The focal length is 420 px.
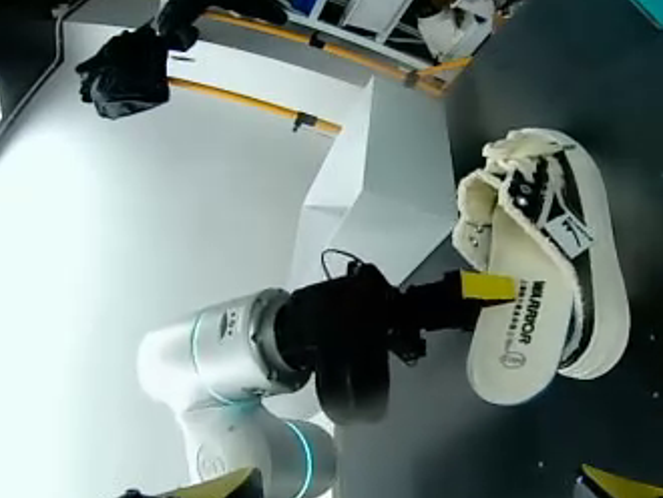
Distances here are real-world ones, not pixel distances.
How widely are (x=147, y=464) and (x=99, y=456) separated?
0.195m

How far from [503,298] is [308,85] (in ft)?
7.041

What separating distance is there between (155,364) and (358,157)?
1.762 ft

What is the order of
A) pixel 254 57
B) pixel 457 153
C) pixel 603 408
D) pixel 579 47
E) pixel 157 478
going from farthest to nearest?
pixel 254 57 > pixel 157 478 > pixel 457 153 > pixel 579 47 > pixel 603 408

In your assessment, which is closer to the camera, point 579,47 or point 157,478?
point 579,47

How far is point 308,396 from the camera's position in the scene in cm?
159.9

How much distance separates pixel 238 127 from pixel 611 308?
2008mm

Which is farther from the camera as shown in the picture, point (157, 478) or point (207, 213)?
point (207, 213)

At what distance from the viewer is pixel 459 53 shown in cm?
233.7

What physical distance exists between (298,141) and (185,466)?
1.545m

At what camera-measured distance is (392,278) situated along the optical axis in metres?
0.657

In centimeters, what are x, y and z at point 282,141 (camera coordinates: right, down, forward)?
(-25.7, -53.6, 206.7)

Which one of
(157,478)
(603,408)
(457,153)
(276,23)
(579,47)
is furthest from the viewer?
(276,23)

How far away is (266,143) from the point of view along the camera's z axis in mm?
2035

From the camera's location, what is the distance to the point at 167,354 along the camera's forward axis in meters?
0.400

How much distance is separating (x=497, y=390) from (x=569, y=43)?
423 millimetres

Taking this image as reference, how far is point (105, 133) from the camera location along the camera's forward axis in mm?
1832

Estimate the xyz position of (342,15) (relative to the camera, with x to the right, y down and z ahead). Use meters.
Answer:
(-0.009, -1.422, 2.297)

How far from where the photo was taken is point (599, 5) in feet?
1.217

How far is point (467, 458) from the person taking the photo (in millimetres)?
383

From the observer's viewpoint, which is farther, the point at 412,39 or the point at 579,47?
the point at 412,39

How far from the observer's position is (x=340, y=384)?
29.7cm

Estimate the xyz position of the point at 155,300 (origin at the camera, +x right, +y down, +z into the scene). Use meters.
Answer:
(-0.705, 0.171, 1.581)
